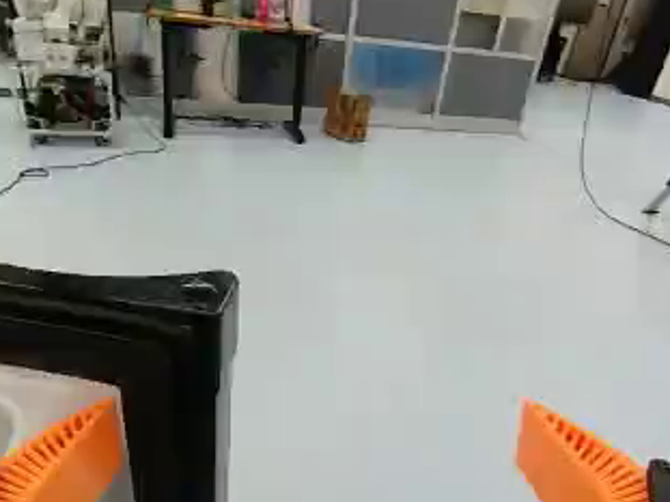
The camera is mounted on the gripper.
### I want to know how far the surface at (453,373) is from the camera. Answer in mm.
About 1515 millimetres from the camera.

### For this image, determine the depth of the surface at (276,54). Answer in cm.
397.9 centimetres, roughly.

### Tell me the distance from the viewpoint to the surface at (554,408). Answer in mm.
I'd say 1431 millimetres.

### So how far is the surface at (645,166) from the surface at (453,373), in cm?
I'd say 362.9 centimetres.

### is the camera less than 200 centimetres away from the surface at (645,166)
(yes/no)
no

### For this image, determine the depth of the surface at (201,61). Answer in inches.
Roughly 152.2 inches from the viewpoint.

